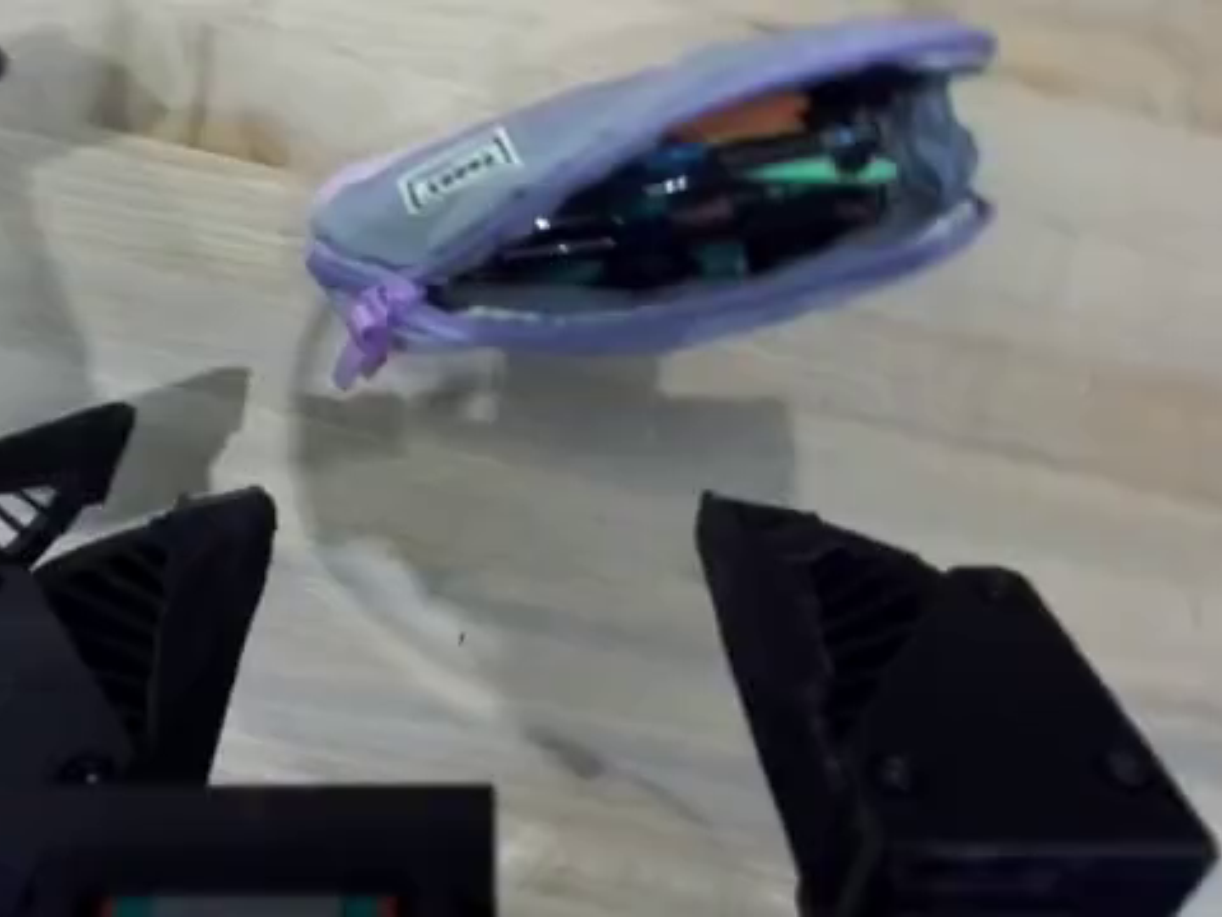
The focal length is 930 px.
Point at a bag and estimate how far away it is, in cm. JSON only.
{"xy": [675, 189], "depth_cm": 32.1}
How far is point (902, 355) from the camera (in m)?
0.365
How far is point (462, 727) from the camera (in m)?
0.392
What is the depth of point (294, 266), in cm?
36.1
